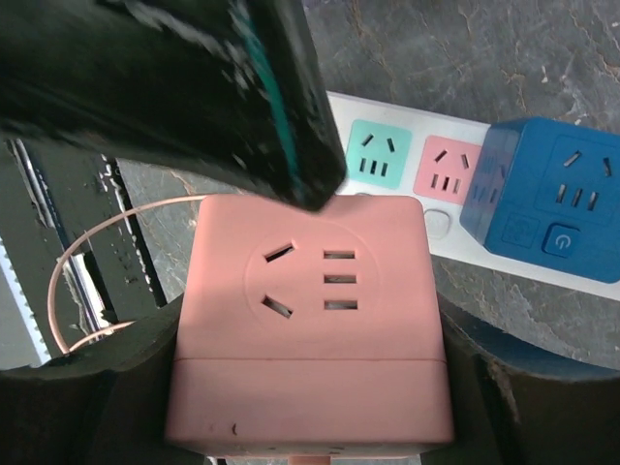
- What's the depth to the surface at (x=270, y=291)? Report lengths in cm. Reply in plain English.
- The surface at (x=270, y=291) lies at roughly 9.5 cm from the camera.
- Determine whether the surface at (x=418, y=443) is positioned at a distance of less than 20 cm from the camera.
- Yep
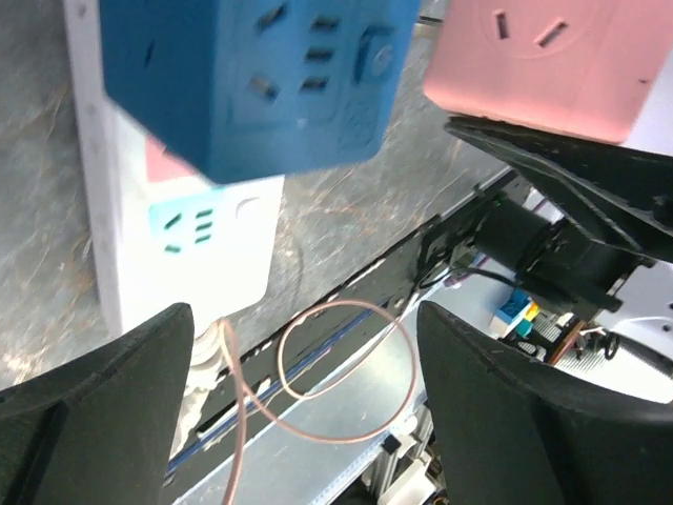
- What's the depth to the surface at (x=326, y=383)? Report lengths in cm. Reply in plain English.
- The surface at (x=326, y=383) lies at roughly 45.4 cm from the camera.
- Determine whether the surface at (x=75, y=383) is positioned at a distance of less than 3 cm from the camera.
- Nope
